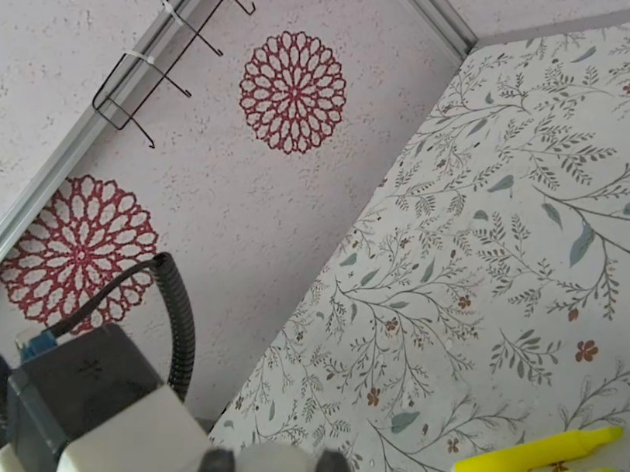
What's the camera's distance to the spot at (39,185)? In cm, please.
64.0 centimeters
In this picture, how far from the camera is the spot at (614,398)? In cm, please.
37.8 centimeters
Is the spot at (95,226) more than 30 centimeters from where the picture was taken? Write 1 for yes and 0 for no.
1
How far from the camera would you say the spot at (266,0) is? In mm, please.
727 millimeters
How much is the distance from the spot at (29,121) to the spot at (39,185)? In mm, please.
80 millimeters
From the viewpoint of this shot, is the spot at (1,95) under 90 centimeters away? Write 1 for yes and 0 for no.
1
